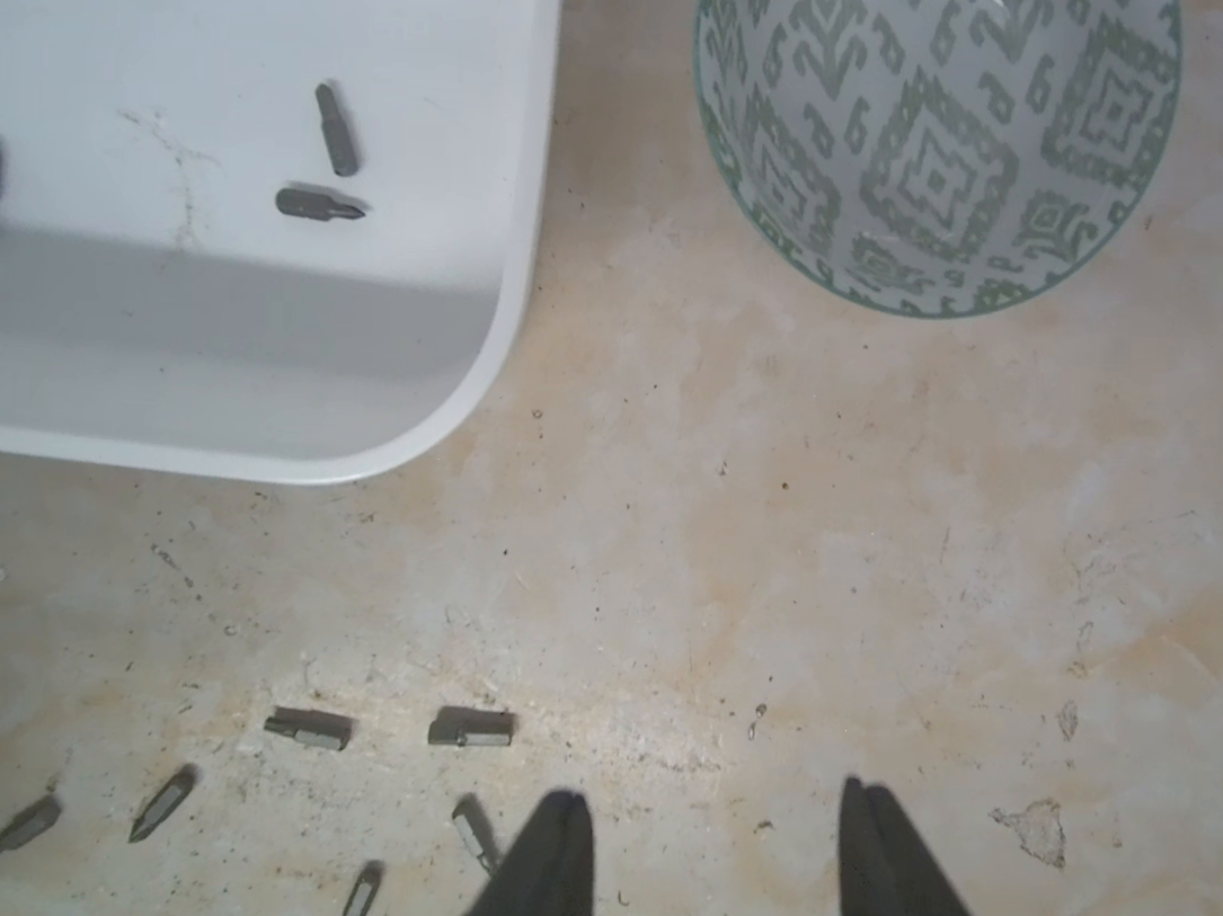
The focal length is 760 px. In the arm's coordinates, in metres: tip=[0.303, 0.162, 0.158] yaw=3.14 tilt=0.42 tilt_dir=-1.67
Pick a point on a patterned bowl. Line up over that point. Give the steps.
Patterned bowl: at (940, 34)
Spot straight below the gripper: (719, 511)
Offset right in the image ≈ 0.065 m
Offset up in the image ≈ 0.136 m
Image right, in the arm's axes = (cos(yaw), sin(yaw)) = (cos(3.14), sin(3.14)) = (-1.000, 0.002)
Image up, in the arm's axes = (-sin(yaw), cos(yaw)) = (-0.002, -1.000)
Move = offset right · image right + offset up · image up = 0.065 · (-1.000, 0.002) + 0.136 · (-0.002, -1.000) = (-0.065, -0.136) m
Target = tip + move = (0.303, 0.162) + (-0.065, -0.136) = (0.238, 0.026) m
Length of the move = √((-0.065)² + (-0.136)²) = 0.151 m
Lined up before the move (within 0.02 m)? 0.151 ≥ 0.02, so no
